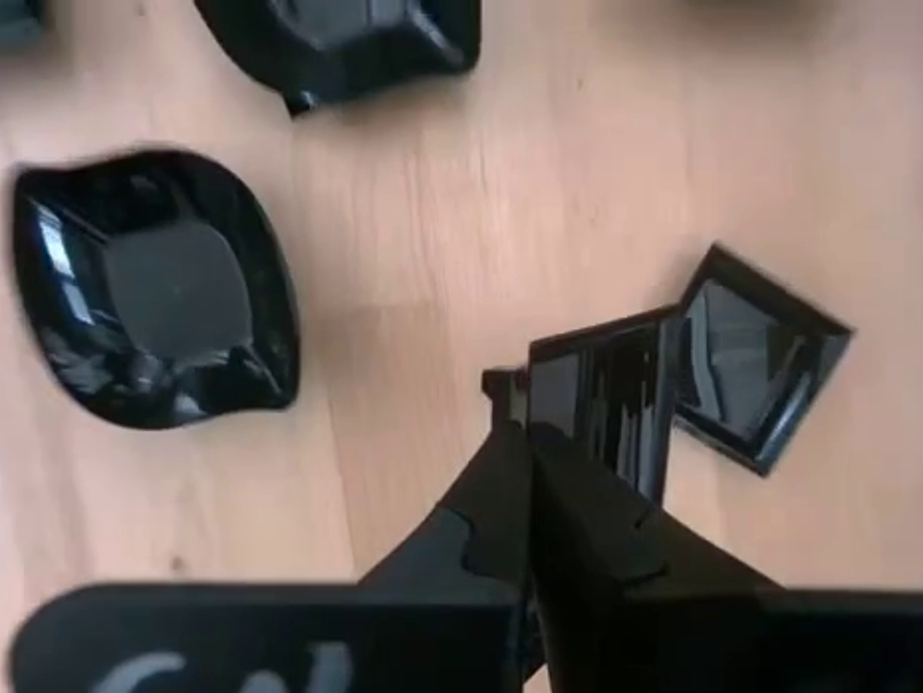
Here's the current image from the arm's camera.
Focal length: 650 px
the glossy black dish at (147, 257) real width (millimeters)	85
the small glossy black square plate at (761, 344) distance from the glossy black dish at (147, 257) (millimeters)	221
